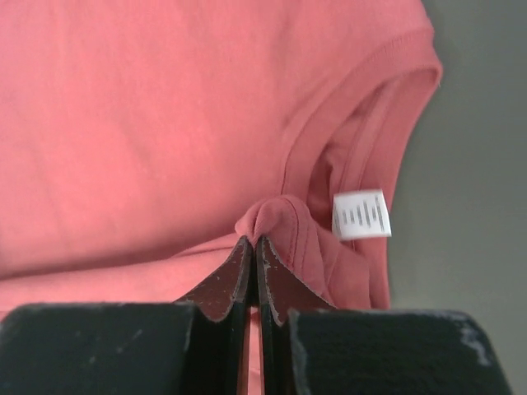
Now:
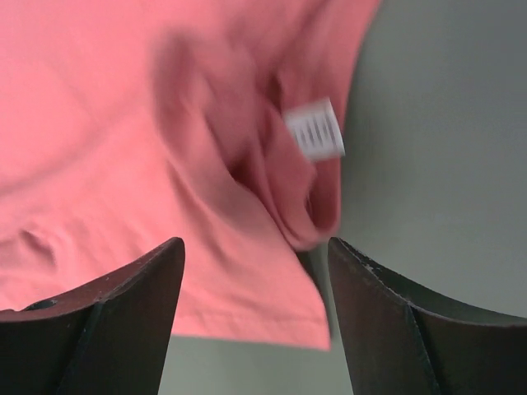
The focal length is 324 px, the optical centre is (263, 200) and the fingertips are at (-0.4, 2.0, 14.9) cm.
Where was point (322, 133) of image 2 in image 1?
[371, 217]
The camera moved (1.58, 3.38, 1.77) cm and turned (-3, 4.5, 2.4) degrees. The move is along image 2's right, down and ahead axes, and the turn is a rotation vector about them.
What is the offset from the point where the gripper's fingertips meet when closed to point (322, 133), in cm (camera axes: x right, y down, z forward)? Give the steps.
In image 1: (371, 217)
Lens distortion: small
Without the rotation = (371, 217) rotated by (3, -4.5, -2.4) degrees = (344, 196)
Shift in y = 196 - 133 = 63 px
Pixels from centre = 196 - 200 = -4 px
Depth = (focal length * move down - pixels from centre * move ahead) / shift = (324 * 3.38 - (-4) * 1.77) / 63 = (1095.12 - (-7.08)) / 63 = 1102.2 / 63 = 17.5 cm
Right of the camera = (x - centre x) * depth / focal length = (322 - 263) * 17.5 / 324 = 3.2 cm
Down from the camera = (y - centre y) * depth / focal length = (133 - 200) * 17.5 / 324 = -3.6 cm
Offset = (right, down, depth) - fingertips = (3.2, -3.6, 17.5) - (-0.4, 2.0, 14.9) = (3.6, -5.6, 2.6) cm
Would closing now pinch that exact spot? no
